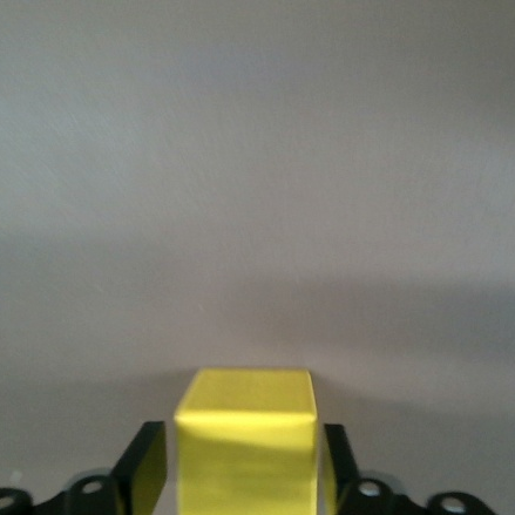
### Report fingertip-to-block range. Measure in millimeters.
12 mm

